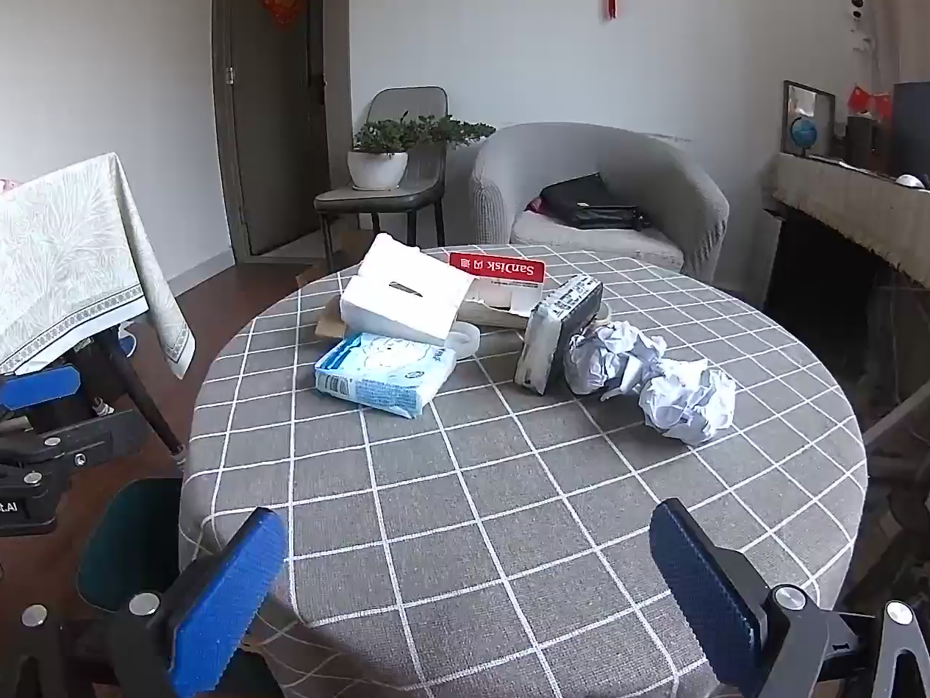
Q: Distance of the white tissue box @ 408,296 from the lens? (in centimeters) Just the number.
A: 29.6
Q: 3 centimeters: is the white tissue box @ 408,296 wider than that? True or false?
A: True.
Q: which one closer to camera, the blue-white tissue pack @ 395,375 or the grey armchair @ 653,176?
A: blue-white tissue pack
